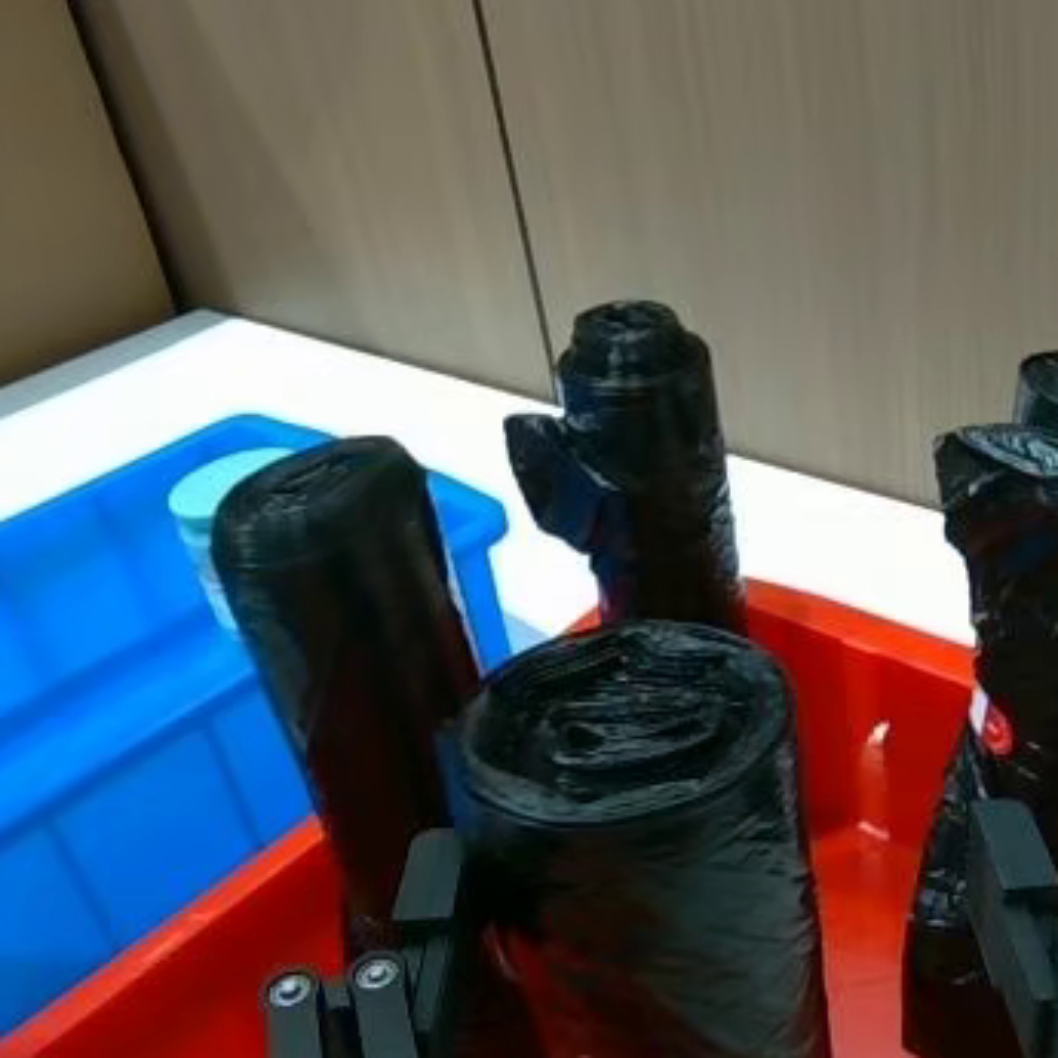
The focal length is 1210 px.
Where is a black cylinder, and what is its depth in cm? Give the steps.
Pixel: (627, 749)
Edges: (495, 889), (805, 846)
Apparent span = √((805 − 495)² + (889 − 846)²) = 313 px
Physical span ≈ 4.4 cm
Depth = focal length × physical span / apparent span = 1210 × 4.4 / 313 = 17.0 cm
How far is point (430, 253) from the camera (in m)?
0.68
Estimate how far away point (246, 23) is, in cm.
69.0
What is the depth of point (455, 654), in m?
0.24
